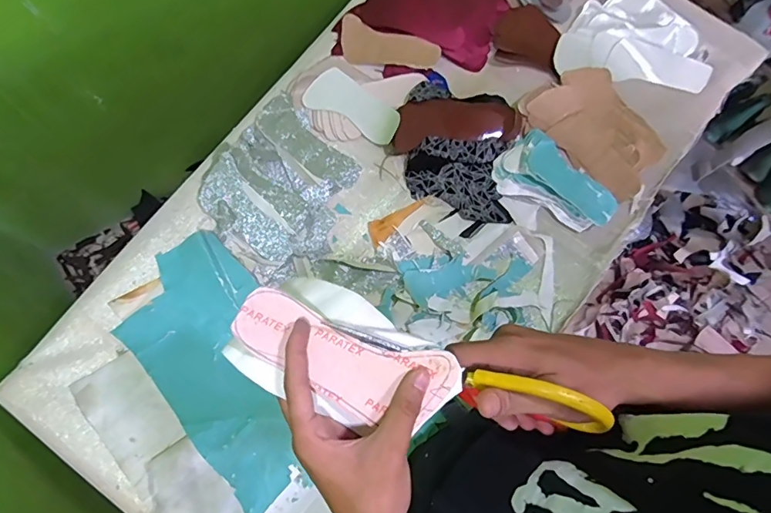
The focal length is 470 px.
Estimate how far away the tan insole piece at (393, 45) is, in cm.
78.6
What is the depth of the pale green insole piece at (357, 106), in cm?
74.9
